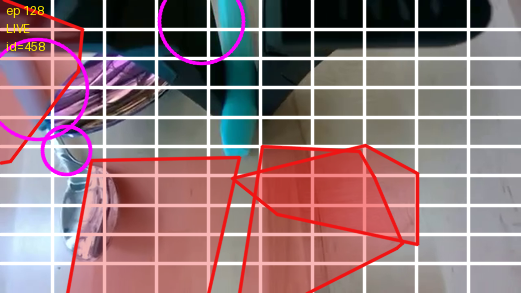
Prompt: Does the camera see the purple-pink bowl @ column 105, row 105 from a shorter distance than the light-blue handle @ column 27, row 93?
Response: yes

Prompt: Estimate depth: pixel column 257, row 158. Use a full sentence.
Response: From where the picture was taken, pixel column 257, row 158 is about 10 centimetres away.

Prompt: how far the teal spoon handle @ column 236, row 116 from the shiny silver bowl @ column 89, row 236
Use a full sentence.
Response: The distance separating the teal spoon handle @ column 236, row 116 and the shiny silver bowl @ column 89, row 236 is roughly 7 centimetres.

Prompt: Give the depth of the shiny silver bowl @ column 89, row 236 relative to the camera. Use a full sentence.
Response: In camera coordinates, the shiny silver bowl @ column 89, row 236 has a depth of 10 centimetres.

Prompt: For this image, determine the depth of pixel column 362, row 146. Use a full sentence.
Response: Pixel column 362, row 146 has a depth from the camera of 10 centimetres.

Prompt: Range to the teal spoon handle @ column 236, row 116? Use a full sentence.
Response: The teal spoon handle @ column 236, row 116 is at a depth of 9 centimetres.

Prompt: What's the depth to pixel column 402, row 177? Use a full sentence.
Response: Pixel column 402, row 177 is at a depth of 9 centimetres.

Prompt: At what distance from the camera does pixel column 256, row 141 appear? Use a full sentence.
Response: The range from the camera to pixel column 256, row 141 is 11 centimetres.

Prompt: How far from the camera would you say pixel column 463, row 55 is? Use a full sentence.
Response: Pixel column 463, row 55 appears at a camera distance of 10 centimetres.

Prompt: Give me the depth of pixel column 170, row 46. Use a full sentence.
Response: The depth at pixel column 170, row 46 is 6 centimetres.

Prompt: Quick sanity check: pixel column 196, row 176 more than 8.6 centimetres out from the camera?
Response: yes

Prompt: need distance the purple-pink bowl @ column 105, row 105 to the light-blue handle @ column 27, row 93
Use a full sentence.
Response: The distance from the purple-pink bowl @ column 105, row 105 to the light-blue handle @ column 27, row 93 is 6 centimetres.

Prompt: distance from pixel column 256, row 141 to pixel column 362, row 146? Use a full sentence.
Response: Measured in 3D, the distance from pixel column 256, row 141 to pixel column 362, row 146 is 4 centimetres.

